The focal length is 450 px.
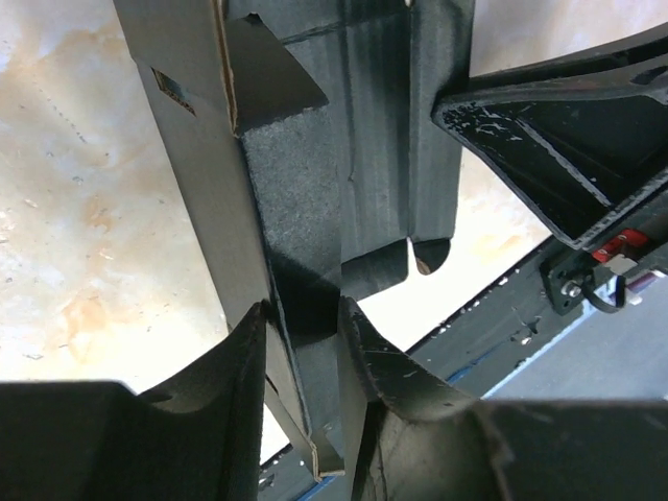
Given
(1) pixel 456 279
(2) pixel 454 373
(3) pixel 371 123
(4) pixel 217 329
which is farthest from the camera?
(2) pixel 454 373

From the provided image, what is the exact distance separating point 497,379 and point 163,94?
35.4 centimetres

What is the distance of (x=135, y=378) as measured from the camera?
21.4 centimetres

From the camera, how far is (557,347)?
1.349 feet

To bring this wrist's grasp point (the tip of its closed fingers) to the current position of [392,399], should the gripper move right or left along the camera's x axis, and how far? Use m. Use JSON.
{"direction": "right", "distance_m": 0.019}

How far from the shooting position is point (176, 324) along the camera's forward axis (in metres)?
0.21

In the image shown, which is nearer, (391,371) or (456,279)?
(391,371)

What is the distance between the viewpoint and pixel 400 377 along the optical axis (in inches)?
3.40

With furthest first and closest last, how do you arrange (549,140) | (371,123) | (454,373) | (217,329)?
(454,373) → (217,329) → (371,123) → (549,140)

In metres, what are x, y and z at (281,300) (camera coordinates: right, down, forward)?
(-0.015, 0.014, 0.127)

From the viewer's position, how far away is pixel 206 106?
0.10 m

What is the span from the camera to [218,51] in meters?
0.09

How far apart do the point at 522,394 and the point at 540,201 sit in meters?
0.30

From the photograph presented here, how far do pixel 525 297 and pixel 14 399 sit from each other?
35.1 centimetres

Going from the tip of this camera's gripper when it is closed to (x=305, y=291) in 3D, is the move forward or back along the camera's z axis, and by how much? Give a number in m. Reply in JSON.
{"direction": "back", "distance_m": 0.019}

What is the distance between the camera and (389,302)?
0.898 ft

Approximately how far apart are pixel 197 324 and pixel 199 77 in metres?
0.14

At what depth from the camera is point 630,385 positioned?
57.9cm

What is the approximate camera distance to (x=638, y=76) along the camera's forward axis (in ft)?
0.46

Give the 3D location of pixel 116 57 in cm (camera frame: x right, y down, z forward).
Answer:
(-7.0, -6.2, 14.0)

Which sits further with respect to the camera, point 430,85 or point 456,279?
point 456,279

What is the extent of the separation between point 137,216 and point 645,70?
17.8cm

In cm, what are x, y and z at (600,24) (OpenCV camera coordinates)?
(13.3, -11.3, 23.2)

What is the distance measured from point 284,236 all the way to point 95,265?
0.334 feet

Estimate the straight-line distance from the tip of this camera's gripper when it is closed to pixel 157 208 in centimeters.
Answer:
7.4

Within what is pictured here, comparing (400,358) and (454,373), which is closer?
(400,358)

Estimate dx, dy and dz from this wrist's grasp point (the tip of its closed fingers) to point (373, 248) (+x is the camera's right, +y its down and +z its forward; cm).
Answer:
(3.0, -2.0, 8.9)
